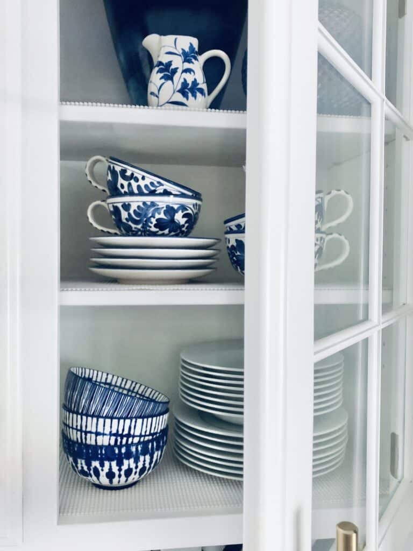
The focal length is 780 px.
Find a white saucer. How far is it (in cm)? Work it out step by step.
Position in the image: (155, 242)
Opposite edges: (90, 239), (218, 242)
Apparent span = √((218 - 90)² + (242 - 239)²) = 128 px
Physical span ≈ 16.3 cm
Depth = focal length · physical span / apparent span = 780 · 16.3 / 128 = 99.3 cm
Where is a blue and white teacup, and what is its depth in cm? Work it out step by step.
Position in the image: (133, 180)
Opposite edges: (86, 169), (200, 196)
Apparent span = √((200 - 86)² + (196 - 169)²) = 117 px
Physical span ≈ 15.3 cm
Depth = focal length · physical span / apparent span = 780 · 15.3 / 117 = 102.0 cm
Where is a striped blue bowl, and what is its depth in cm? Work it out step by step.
Position in the image: (111, 429)
Opposite edges: (63, 428), (163, 429)
Apparent span = √((163 - 63)² + (429 - 428)²) = 100 px
Physical span ≈ 12.7 cm
Depth = focal length · physical span / apparent span = 780 · 12.7 / 100 = 99.1 cm
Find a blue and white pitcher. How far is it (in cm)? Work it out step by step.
Position in the image: (180, 71)
Opposite edges: (144, 39), (210, 101)
Apparent span = √((210 - 144)² + (101 - 39)²) = 91 px
Physical span ≈ 11.9 cm
Depth = focal length · physical span / apparent span = 780 · 11.9 / 91 = 102.0 cm
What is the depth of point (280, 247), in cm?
77.5
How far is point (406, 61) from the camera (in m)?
1.017
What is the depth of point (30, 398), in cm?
93.3
